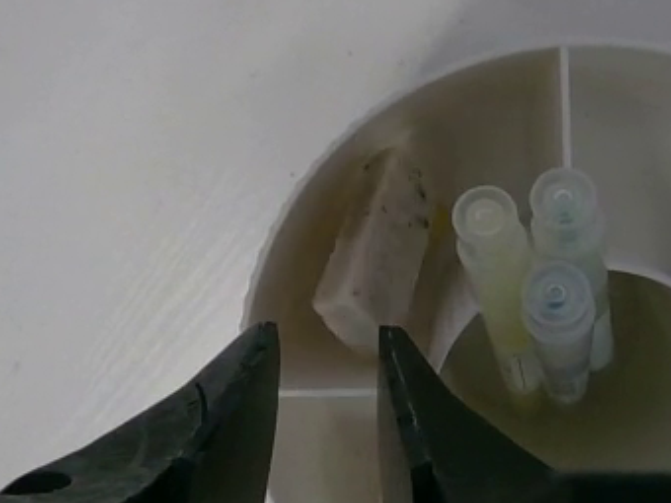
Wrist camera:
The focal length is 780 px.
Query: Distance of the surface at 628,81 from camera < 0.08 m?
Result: no
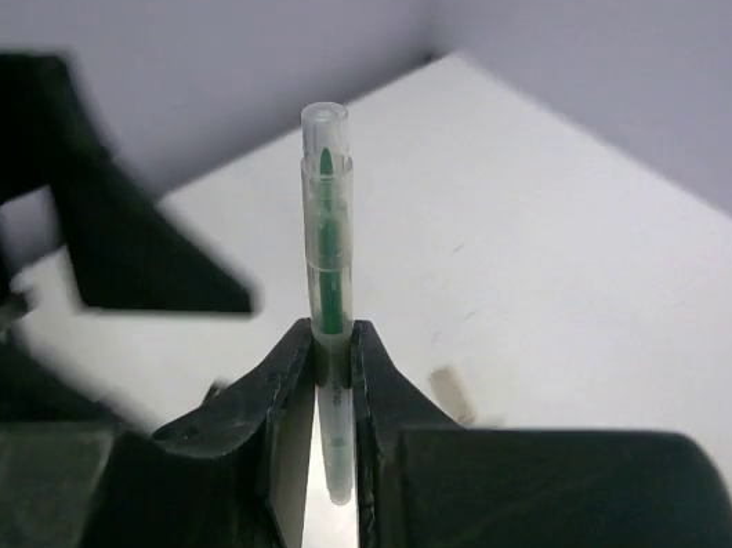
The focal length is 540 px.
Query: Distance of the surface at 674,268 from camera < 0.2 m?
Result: no
